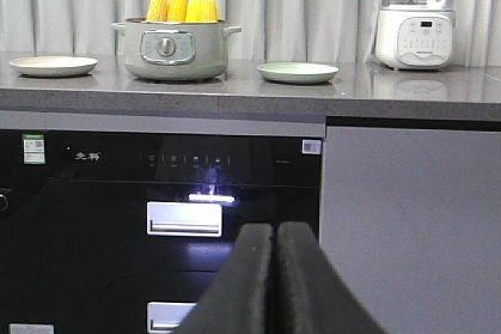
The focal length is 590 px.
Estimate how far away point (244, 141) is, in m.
1.25
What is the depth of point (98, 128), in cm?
125.2
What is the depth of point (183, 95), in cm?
122.2
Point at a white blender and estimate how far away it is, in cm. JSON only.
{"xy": [416, 18], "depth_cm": 159.9}
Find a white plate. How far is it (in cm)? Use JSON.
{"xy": [289, 72], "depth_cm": 136.3}
